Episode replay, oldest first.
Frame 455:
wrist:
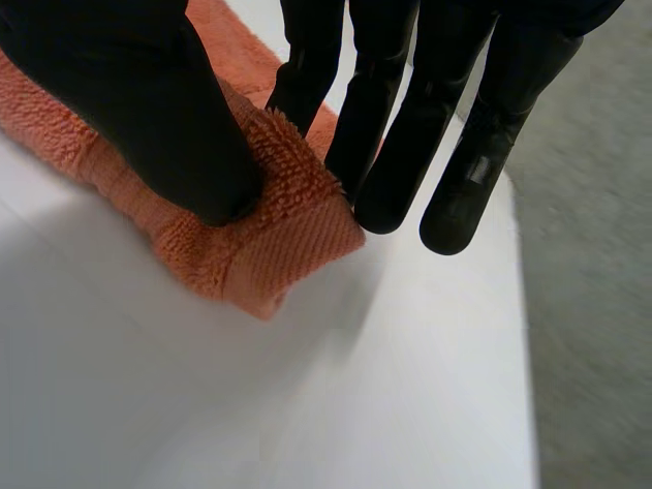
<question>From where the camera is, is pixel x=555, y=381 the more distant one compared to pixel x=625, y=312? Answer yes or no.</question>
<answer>Yes</answer>
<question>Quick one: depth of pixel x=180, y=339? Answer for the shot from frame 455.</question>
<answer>0.12 metres</answer>
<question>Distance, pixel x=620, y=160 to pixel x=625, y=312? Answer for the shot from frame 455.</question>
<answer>0.24 metres</answer>
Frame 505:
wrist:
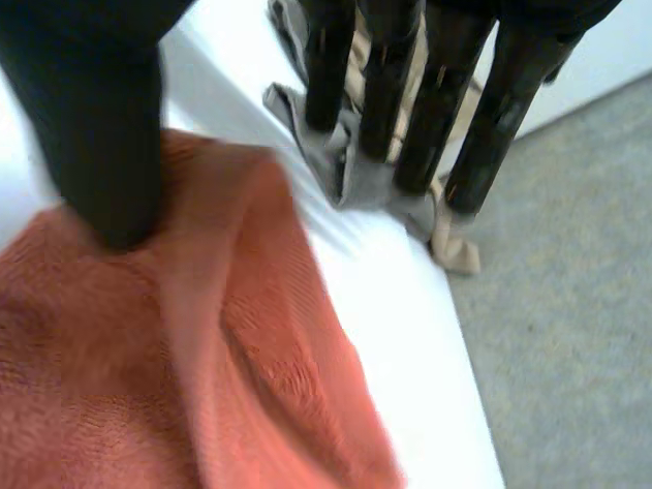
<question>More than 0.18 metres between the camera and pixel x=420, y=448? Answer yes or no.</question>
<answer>Yes</answer>
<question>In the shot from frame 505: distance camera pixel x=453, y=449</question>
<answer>0.42 metres</answer>
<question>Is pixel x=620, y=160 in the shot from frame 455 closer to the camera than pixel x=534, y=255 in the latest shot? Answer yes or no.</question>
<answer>Yes</answer>
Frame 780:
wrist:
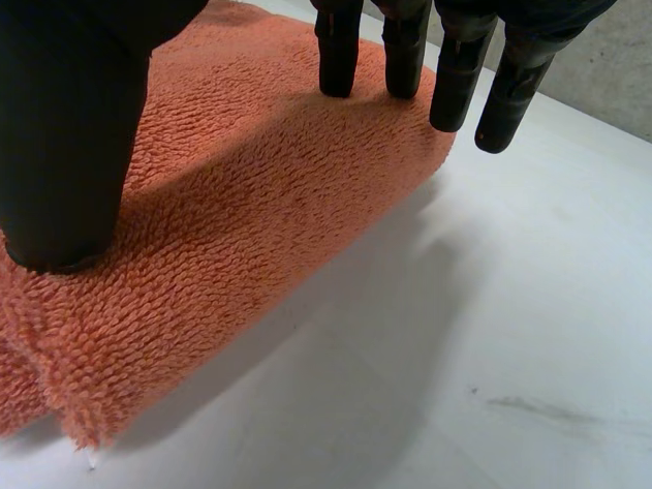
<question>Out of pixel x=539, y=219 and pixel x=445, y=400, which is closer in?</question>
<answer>Pixel x=445, y=400</answer>
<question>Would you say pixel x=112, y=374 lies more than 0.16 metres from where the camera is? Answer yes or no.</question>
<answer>No</answer>
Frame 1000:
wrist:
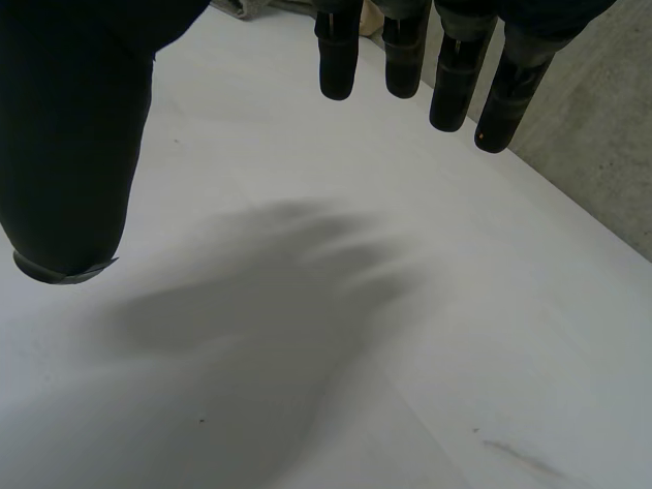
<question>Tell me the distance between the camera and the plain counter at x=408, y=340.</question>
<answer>0.20 metres</answer>
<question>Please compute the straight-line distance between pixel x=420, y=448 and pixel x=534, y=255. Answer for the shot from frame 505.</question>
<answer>0.43 metres</answer>
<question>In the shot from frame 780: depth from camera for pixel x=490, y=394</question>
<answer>0.14 metres</answer>
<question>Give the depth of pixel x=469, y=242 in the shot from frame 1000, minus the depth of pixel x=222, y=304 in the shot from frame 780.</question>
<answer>0.19 metres</answer>
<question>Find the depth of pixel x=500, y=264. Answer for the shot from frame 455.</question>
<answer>0.32 metres</answer>
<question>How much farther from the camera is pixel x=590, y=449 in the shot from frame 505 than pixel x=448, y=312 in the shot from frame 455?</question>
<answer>0.27 metres</answer>
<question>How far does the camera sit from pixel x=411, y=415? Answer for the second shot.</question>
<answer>0.36 metres</answer>
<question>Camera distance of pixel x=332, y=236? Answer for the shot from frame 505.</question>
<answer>0.37 metres</answer>
